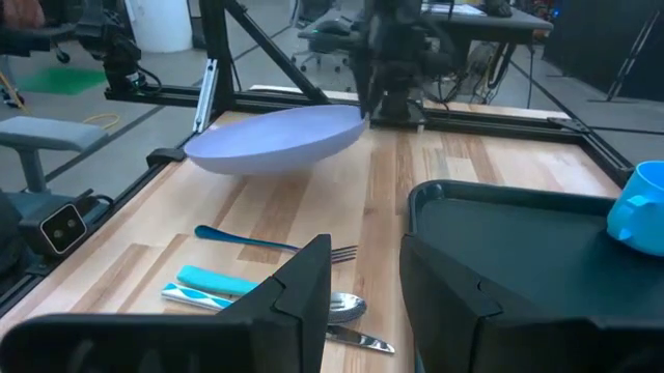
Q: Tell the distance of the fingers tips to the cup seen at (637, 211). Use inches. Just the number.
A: 17.2
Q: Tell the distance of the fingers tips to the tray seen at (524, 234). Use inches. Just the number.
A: 15.8
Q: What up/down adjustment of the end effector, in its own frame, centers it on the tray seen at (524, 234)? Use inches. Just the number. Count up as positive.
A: -6.0
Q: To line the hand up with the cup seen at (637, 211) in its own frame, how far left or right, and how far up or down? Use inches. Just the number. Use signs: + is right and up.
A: [13.4, -4.1]
